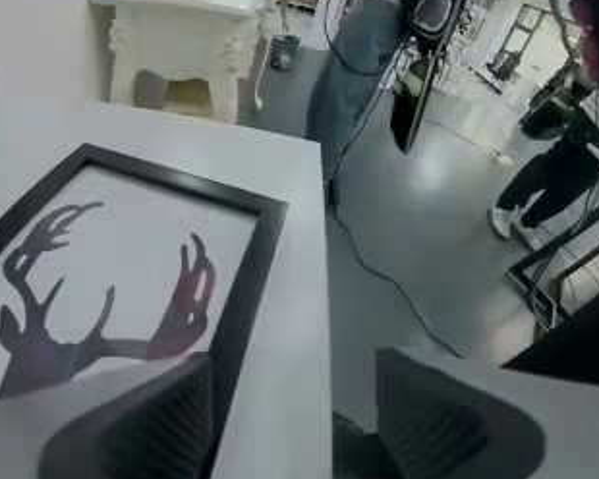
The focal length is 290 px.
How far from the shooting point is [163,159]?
200 millimetres

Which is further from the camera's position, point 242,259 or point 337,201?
point 337,201

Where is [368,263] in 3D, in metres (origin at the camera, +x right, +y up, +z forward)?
(0.287, -0.103, 1.209)

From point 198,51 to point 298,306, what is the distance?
0.816 m

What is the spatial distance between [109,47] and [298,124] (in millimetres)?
1207

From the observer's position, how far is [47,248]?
0.433 feet

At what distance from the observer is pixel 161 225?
16.3 cm

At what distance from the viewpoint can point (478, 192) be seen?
1857 millimetres

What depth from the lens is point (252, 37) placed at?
0.766 meters

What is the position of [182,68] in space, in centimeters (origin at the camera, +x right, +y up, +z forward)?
(-33.8, 48.9, 72.6)

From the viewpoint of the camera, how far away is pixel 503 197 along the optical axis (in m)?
1.558

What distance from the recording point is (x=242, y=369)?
0.416 feet

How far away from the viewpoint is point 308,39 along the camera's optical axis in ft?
10.028

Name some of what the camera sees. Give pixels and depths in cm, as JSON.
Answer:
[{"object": "dark antler silhouette", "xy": [101, 317], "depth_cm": 12.2}]

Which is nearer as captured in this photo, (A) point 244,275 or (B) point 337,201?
(A) point 244,275

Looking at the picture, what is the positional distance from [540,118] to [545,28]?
4.447 meters

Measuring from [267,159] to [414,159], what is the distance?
1.927 m

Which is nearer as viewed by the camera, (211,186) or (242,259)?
(242,259)
